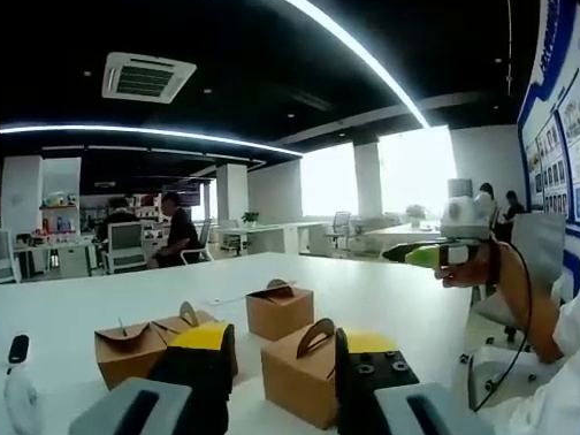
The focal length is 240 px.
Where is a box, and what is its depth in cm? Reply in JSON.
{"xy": [279, 308], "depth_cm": 40.1}
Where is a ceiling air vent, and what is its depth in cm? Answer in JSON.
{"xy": [134, 76], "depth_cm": 179.6}
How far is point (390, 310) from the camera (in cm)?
50.7
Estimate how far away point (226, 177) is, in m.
5.698
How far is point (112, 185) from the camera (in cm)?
501.6
